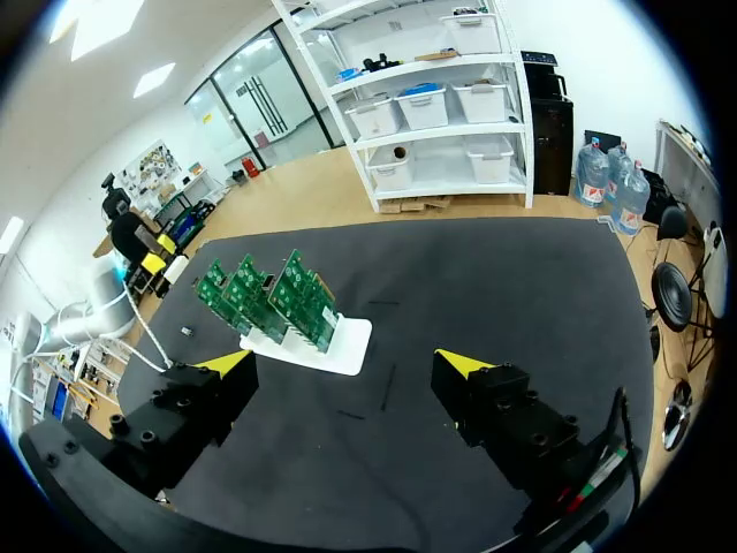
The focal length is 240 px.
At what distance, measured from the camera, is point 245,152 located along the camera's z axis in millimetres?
3853

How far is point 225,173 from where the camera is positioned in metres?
4.22

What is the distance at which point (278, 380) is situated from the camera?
30.8 centimetres

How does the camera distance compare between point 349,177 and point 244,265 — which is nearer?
point 244,265

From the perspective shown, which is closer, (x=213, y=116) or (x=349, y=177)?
(x=349, y=177)

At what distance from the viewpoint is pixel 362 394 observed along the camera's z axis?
0.26 metres

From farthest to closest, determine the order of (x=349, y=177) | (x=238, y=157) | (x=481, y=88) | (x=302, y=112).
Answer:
(x=238, y=157), (x=302, y=112), (x=349, y=177), (x=481, y=88)

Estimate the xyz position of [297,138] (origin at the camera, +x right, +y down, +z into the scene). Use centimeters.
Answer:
(-88.1, -207.1, 342.3)

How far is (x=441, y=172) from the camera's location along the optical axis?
5.063ft

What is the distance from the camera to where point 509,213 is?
1298 millimetres

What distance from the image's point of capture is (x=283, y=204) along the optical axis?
2596 mm

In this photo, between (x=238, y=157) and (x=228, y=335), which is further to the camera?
(x=238, y=157)

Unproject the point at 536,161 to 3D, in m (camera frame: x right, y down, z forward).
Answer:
(1.206, -0.703, 1.148)

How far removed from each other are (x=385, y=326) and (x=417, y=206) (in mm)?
1453

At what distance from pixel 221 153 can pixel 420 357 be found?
203.14 inches

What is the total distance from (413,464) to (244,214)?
3209mm

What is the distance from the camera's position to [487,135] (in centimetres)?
129.9

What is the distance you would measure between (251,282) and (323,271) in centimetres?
17.1

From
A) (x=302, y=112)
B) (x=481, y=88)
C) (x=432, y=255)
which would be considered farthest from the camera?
(x=302, y=112)

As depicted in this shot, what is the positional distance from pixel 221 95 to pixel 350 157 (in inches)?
106.37

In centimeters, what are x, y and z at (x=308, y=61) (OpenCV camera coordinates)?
(-27.2, -125.7, 105.9)

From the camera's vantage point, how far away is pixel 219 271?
1.008ft

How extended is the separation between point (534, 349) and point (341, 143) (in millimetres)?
3684
